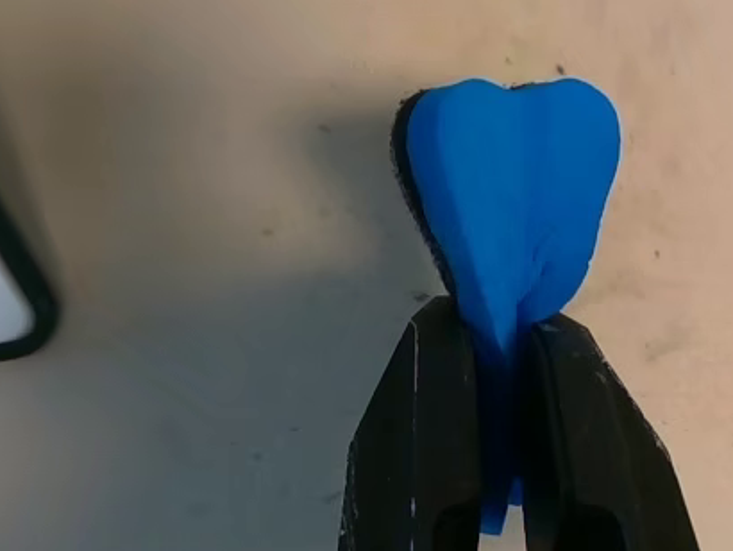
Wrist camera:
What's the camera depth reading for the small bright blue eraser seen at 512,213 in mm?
108 mm

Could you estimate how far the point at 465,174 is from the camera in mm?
106 mm

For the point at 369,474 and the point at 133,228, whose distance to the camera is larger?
the point at 133,228

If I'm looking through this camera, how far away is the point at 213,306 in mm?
148 mm

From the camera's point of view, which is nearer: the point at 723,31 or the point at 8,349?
the point at 723,31

